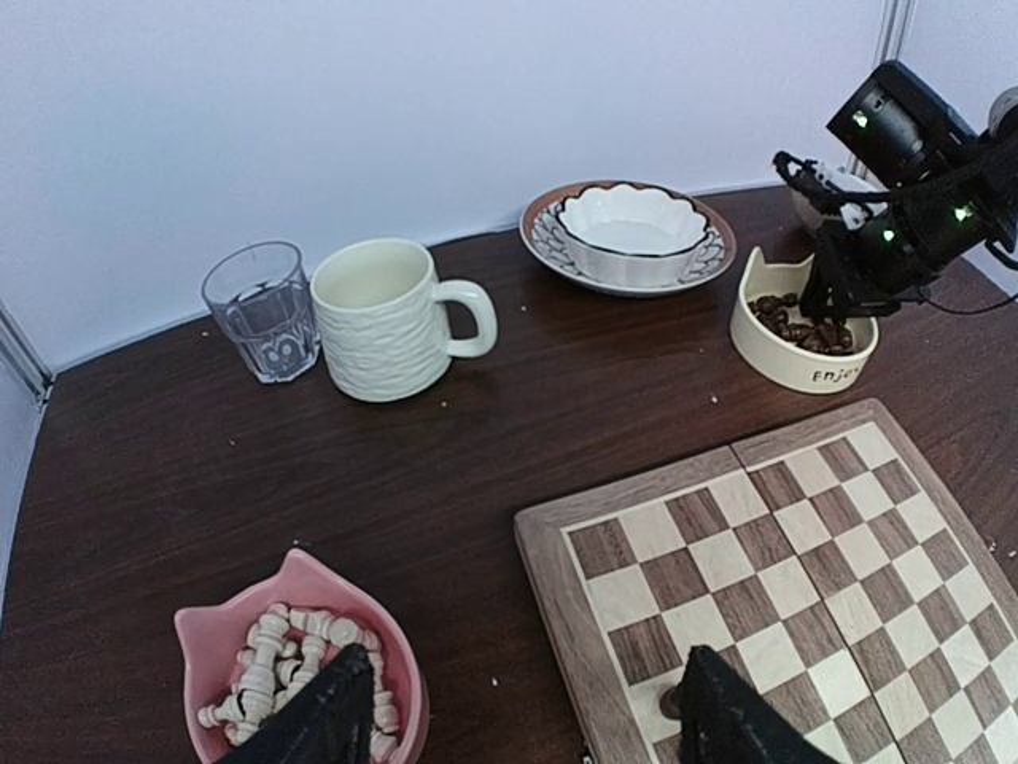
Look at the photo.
To grasp the mug at (369, 338), the gripper must open about 4.6 inches.
The actual distance between the mug at (369, 338) and the patterned plate at (543, 234) is close to 8.7 inches.
Weighing the small bowl at (210, 632) against the white bowl at (630, 237) for camera distance, the nearer is the small bowl.
